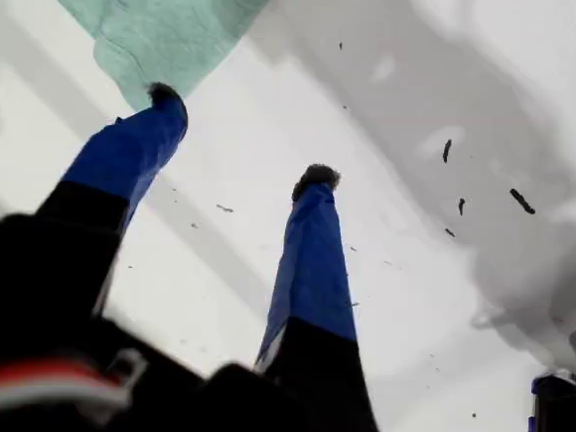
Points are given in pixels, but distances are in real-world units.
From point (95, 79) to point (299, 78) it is 4.3 inches.
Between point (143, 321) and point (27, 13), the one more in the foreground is point (27, 13).
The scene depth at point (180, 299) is 13.5 inches.
